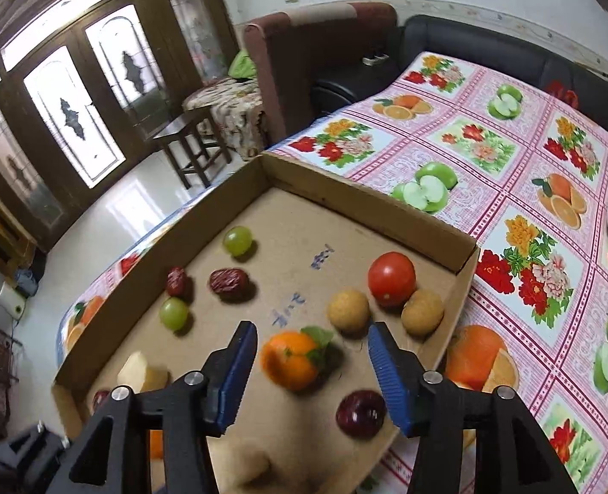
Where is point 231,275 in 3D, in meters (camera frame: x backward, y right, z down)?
(-0.180, -0.051, 0.020)

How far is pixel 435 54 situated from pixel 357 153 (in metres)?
0.300

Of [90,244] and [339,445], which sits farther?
[90,244]

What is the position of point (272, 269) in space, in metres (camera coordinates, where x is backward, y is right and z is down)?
(-0.199, -0.024, 0.017)

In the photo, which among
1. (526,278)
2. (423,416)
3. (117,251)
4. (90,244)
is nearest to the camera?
(423,416)

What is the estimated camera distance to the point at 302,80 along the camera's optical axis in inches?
43.95

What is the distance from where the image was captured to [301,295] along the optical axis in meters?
0.181

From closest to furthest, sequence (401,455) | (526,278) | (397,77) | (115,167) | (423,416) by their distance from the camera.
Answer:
(423,416) < (401,455) < (526,278) < (397,77) < (115,167)

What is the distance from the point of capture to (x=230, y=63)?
253.5 cm

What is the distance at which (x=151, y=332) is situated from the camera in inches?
7.18

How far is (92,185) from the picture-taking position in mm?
2156

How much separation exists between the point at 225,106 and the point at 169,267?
173.5 cm

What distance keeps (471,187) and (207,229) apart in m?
0.254

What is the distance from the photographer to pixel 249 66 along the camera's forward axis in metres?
1.879

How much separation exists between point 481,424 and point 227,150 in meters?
1.981

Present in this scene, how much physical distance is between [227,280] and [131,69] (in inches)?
117.63

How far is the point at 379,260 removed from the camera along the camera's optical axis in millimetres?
158

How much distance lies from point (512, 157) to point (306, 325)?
30.0 cm

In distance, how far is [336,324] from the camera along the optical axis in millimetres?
150

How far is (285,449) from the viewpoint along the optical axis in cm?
12.1

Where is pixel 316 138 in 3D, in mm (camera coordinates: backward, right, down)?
(-306, 14, -134)

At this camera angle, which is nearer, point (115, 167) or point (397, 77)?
point (397, 77)
